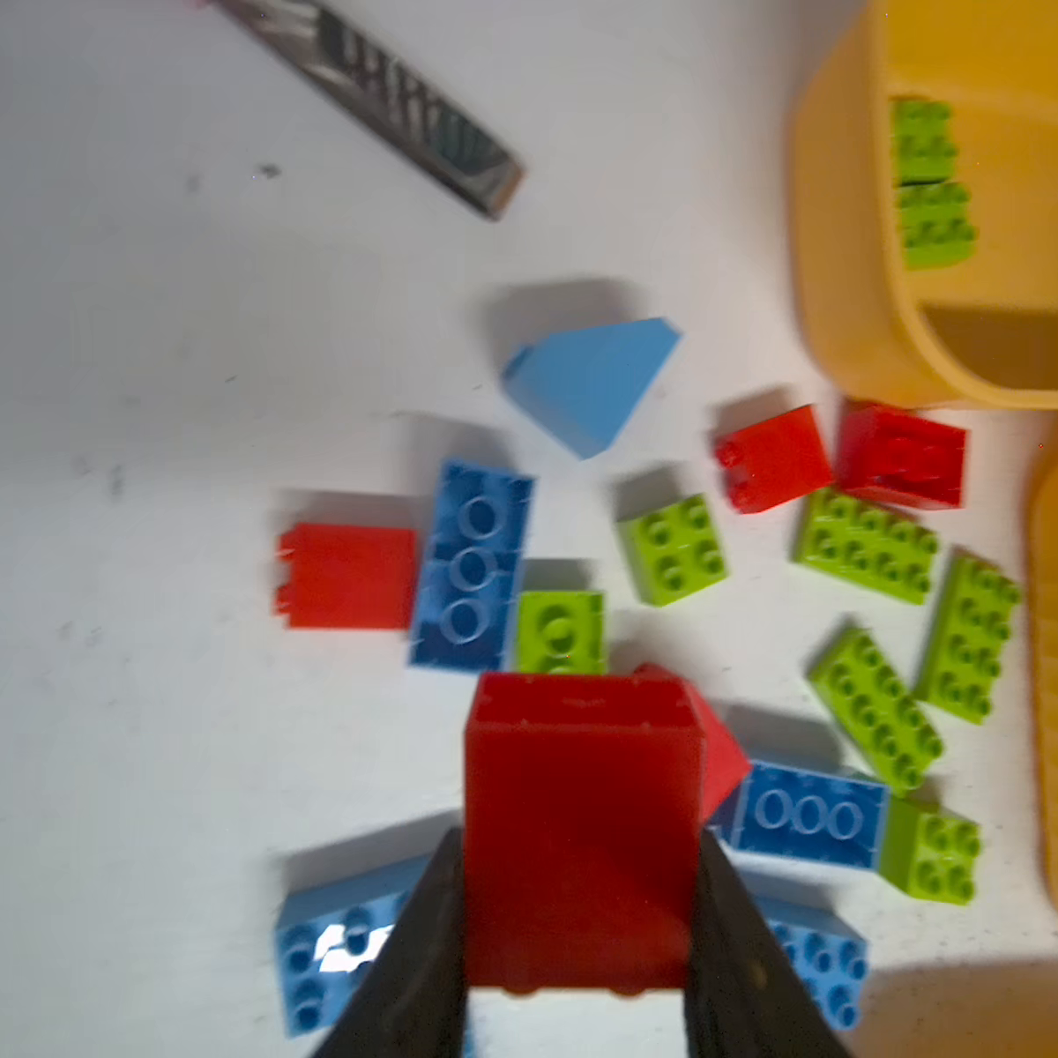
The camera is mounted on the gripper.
the red lego near (586, 751) vs the small blue brick near (580, 380) nearer camera = The red lego.
the red lego near (586, 751) grip opening = 3.2 cm.
true width of the lime green brick near (862, 692) = 3.0 cm.
